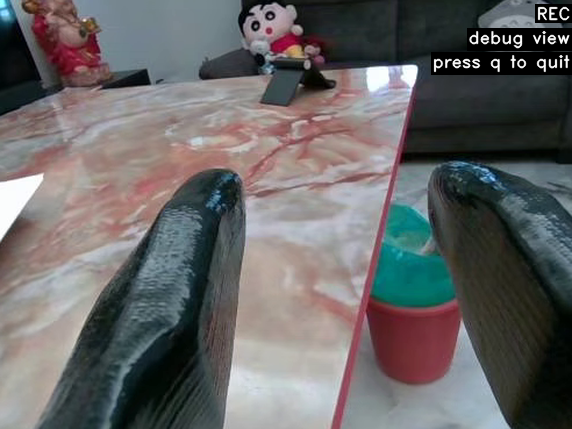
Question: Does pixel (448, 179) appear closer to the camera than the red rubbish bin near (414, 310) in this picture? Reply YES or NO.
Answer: YES

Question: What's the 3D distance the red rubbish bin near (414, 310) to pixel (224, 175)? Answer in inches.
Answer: Roughly 36.1 in

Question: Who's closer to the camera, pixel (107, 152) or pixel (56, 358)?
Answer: Pixel (56, 358)

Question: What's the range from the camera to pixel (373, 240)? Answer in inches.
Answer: Roughly 14.8 in

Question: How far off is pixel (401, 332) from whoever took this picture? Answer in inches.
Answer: Roughly 39.2 in

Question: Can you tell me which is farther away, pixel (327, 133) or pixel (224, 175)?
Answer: Pixel (327, 133)

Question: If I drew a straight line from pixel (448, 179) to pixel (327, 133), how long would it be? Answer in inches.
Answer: Roughly 20.8 in

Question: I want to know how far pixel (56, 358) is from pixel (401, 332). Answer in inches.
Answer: Roughly 31.9 in

